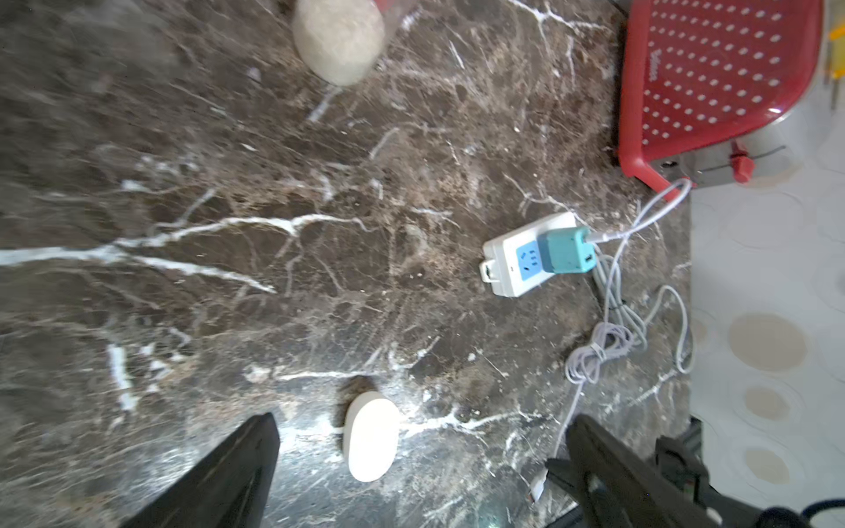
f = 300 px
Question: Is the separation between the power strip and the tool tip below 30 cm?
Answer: yes

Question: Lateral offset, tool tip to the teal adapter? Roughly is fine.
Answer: right by 15 cm

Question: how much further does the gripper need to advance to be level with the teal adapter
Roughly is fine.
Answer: 21 cm

